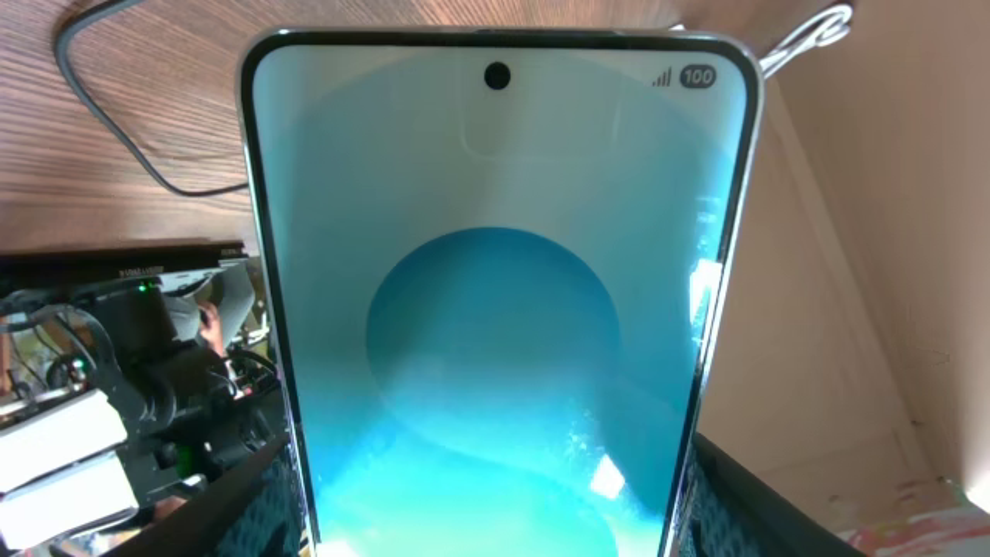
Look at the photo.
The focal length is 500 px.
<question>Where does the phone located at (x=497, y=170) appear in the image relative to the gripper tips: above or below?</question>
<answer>above</answer>
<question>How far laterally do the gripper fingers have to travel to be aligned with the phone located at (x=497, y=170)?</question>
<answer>right by 1 mm</answer>
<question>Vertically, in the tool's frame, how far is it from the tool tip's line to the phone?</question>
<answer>up by 55 mm</answer>
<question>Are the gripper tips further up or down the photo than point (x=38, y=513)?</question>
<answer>up</answer>
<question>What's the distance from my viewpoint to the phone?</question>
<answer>70 mm</answer>
